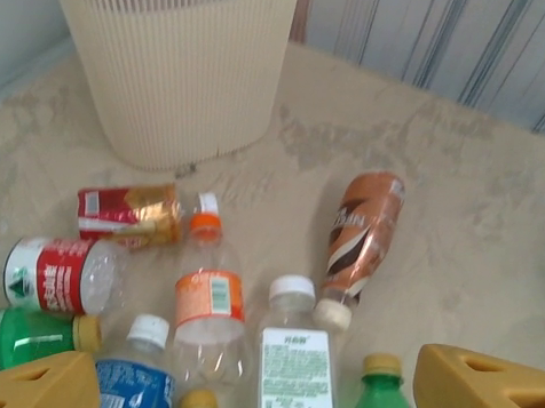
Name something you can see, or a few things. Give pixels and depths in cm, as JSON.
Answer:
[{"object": "brown-orange bottle", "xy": [362, 236], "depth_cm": 41.5}, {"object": "wastebasket", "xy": [179, 58], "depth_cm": 39.3}]

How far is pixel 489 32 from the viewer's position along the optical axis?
0.631 metres

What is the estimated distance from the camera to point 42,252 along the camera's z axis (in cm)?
35.0

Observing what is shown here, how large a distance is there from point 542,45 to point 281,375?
0.564m

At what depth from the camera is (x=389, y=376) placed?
13.57 inches

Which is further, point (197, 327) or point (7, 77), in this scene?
point (7, 77)

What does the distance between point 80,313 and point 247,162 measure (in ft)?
0.846

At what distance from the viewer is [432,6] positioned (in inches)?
25.26

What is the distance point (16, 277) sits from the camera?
1.125 ft

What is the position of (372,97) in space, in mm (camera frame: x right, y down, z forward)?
(140, -149, 633)

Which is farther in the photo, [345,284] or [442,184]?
[442,184]

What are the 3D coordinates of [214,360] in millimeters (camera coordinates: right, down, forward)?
(-44, 118, 333)

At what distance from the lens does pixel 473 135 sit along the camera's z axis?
0.605m

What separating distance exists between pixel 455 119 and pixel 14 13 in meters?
0.636

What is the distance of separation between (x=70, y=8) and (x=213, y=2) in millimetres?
119

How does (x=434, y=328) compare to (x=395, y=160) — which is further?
(x=395, y=160)

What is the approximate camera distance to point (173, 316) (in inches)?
15.67

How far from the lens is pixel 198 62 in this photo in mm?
403
